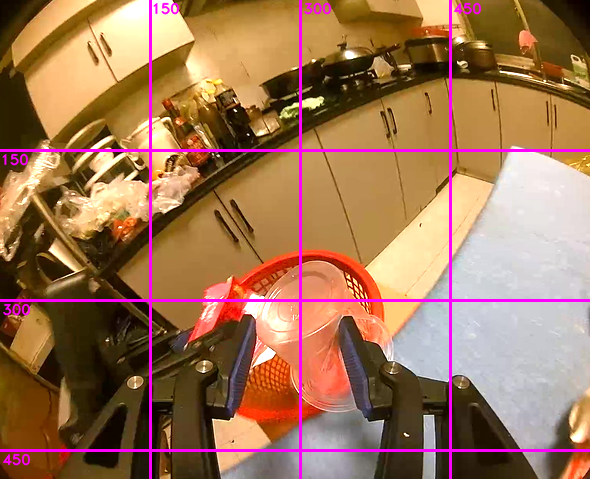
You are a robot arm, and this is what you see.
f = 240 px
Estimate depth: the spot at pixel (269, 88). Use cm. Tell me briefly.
87.6cm.
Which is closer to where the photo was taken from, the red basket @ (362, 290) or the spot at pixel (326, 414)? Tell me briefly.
Looks like the spot at pixel (326, 414).
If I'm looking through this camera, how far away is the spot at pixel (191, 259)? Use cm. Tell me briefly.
About 67.1cm.
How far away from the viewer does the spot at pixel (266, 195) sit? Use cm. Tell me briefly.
Somewhere near 73.6cm.
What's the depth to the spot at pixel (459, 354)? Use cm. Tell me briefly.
13.7cm from the camera.
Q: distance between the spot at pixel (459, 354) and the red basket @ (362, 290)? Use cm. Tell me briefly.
Approximately 11.9cm.
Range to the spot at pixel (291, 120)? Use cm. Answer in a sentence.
I'd say 74.4cm.
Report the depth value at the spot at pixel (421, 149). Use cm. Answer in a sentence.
Its depth is about 109.2cm.
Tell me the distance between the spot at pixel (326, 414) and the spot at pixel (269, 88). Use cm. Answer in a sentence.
They're about 108.2cm apart.
